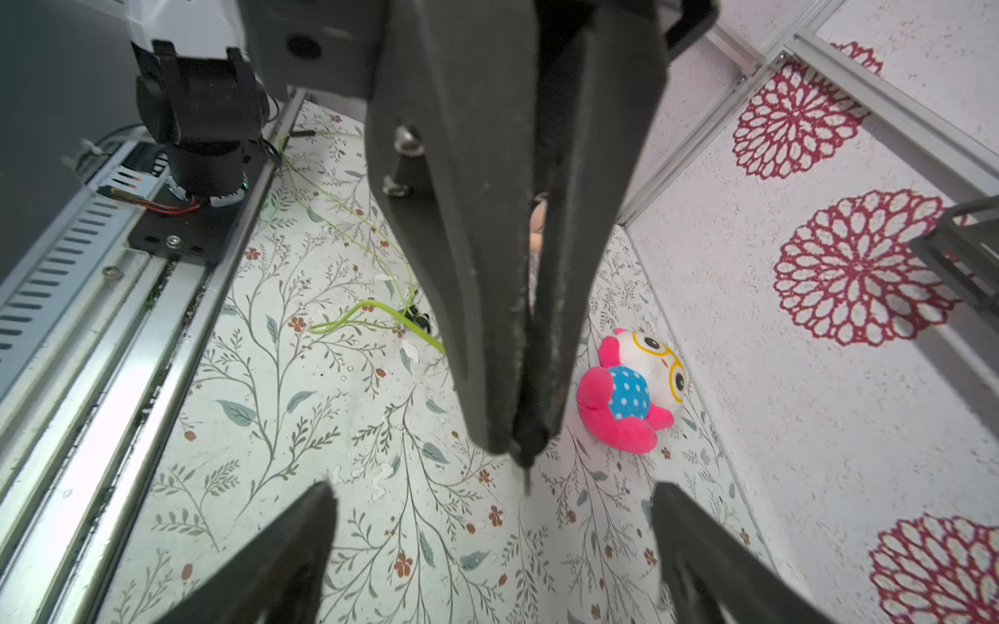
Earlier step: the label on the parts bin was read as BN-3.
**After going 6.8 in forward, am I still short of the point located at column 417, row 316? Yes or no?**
yes

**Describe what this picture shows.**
A large black gripper reaches down over a white floral-patterned surface, with a pink and white plush toy, a bright green strip and metal rails around it.

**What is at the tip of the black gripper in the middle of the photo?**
A small dark piece with a thin tip

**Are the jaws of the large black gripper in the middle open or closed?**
Its jaws are almost fully closed.

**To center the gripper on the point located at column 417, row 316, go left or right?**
left

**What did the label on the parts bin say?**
The parts bin label said BN-3.

